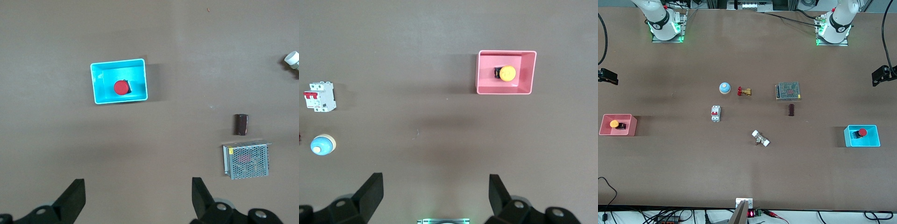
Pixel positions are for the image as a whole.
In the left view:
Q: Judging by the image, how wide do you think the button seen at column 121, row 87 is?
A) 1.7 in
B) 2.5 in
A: A
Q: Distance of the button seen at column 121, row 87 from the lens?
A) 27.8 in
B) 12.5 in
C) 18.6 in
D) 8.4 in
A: C
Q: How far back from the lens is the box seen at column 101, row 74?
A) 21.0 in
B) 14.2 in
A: A
